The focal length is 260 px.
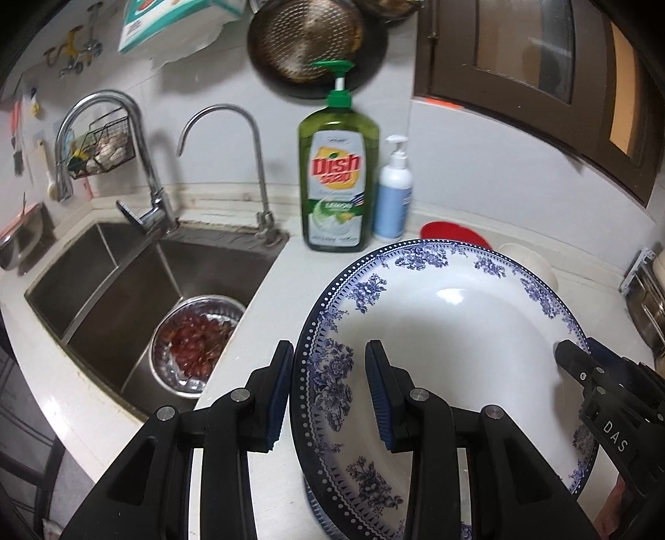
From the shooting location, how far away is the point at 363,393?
122 mm

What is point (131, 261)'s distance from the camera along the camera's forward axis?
421 millimetres

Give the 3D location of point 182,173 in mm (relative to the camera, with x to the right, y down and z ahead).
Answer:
(-344, -256, 488)

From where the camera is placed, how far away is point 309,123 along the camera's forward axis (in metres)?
0.28

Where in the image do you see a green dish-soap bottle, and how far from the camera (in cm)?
(337, 179), 31.4 cm

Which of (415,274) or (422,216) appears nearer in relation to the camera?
(415,274)

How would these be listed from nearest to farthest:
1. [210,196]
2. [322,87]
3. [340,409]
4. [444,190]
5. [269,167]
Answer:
1. [340,409]
2. [322,87]
3. [444,190]
4. [269,167]
5. [210,196]

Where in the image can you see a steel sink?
[104, 291]

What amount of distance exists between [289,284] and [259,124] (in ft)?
0.98

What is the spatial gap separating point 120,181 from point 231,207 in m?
0.46

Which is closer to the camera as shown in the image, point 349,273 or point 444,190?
point 349,273

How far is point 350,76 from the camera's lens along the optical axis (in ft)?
0.94

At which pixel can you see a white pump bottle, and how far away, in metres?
(393, 200), 0.365 metres

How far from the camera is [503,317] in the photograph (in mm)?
154

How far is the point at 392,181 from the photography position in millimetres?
350

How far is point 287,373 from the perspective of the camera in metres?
0.10

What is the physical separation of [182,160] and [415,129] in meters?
0.49

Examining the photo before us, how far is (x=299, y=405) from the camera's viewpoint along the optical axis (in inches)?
3.69

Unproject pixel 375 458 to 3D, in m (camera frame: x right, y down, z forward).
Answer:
(0.021, 0.083, 0.098)

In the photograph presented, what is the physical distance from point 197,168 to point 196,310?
0.31 metres
